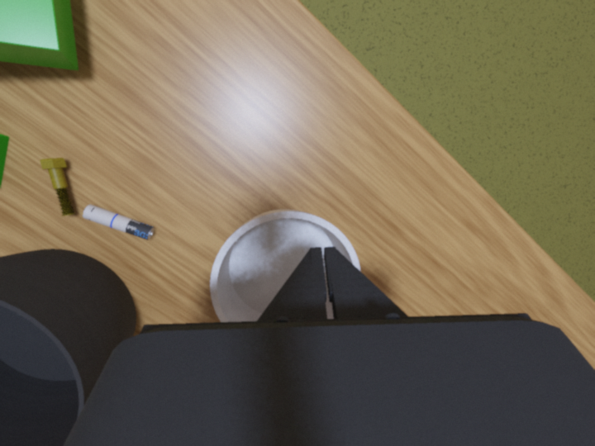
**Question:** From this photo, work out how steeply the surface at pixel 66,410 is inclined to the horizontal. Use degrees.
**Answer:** 85

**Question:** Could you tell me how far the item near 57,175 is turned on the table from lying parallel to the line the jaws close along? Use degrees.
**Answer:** 85

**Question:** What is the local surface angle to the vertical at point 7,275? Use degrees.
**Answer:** 1

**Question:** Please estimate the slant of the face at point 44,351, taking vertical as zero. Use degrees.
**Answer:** 90

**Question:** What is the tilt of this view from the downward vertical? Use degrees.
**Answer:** 13

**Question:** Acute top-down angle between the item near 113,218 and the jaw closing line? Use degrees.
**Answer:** 25

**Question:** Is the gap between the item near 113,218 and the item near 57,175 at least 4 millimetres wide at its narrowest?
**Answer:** yes

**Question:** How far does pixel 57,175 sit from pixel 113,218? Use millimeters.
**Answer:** 43

